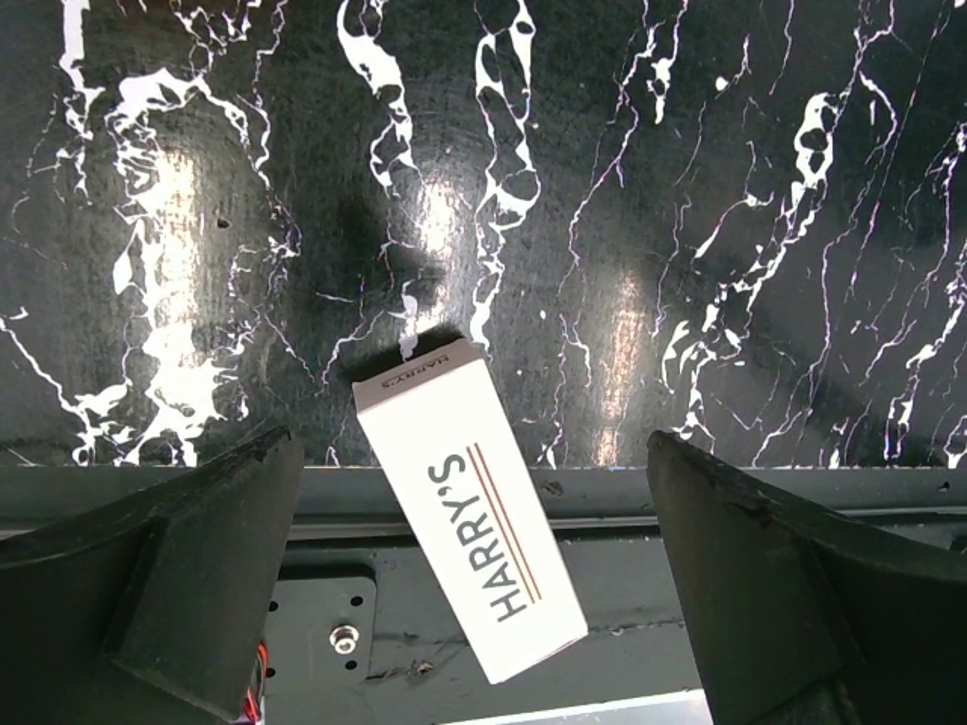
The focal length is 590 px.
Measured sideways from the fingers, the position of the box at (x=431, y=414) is 2 cm to the left.
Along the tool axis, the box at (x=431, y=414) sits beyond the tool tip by 6 cm.
